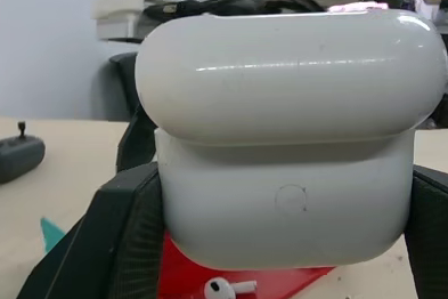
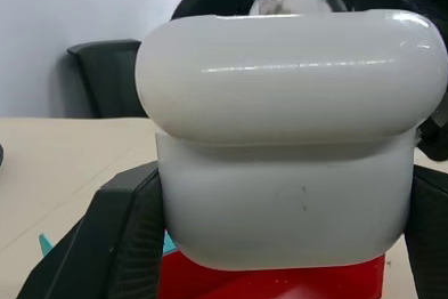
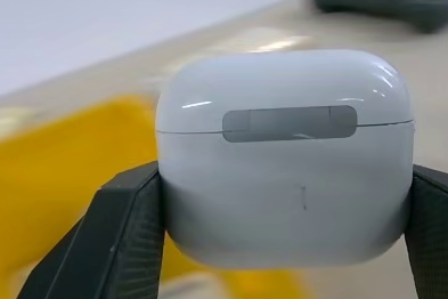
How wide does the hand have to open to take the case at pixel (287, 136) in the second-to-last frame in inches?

approximately 2.0 in

